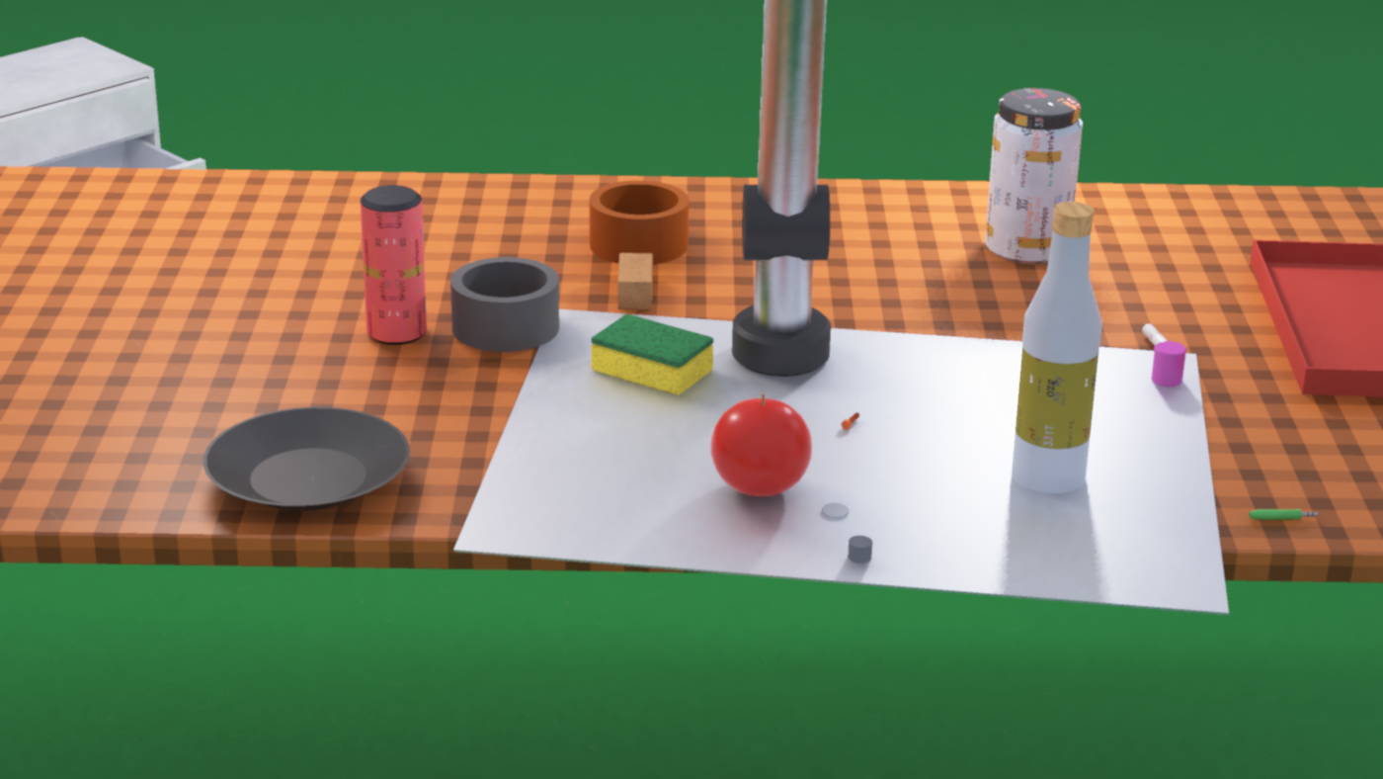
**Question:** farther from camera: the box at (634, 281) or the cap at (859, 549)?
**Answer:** The box

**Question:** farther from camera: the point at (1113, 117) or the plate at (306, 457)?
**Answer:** The point at (1113, 117)

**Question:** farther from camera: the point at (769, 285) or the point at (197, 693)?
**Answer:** The point at (197, 693)

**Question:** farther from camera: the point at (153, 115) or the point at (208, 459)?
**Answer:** The point at (153, 115)

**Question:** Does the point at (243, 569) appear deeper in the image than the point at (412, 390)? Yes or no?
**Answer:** Yes

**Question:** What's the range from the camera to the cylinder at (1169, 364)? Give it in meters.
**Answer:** Around 2.07 meters

